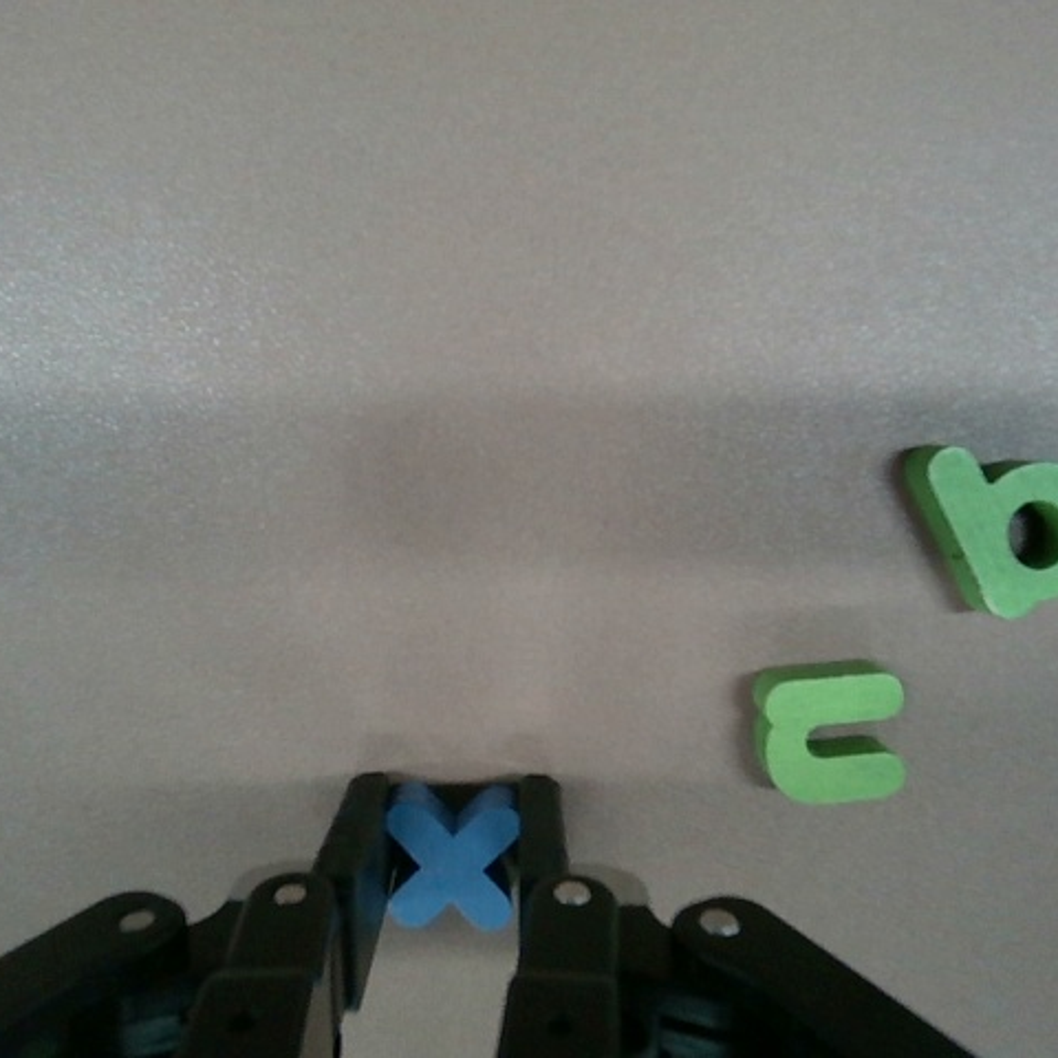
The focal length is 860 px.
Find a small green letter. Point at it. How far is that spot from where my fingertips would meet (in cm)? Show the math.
Where the fingertips would meet: pixel (451, 861), depth: about 16.4 cm
Small green letter: pixel (843, 693), depth: about 14.5 cm
Ahead = object depth - fingertip depth = 14.5 - 16.4 = -1.9 cm
Right of the fingertips: about 6.8 cm
Down from the fingertips: about -3.6 cm
Straight-line distance = sqrt(ahead^2 + right^2 + down^2) = sqrt((-1.9)^2 + 6.8^2 + (-3.6)^2) = 7.9 cm
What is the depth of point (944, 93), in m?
0.138
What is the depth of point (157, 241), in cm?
14.1
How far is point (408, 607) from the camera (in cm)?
15.0
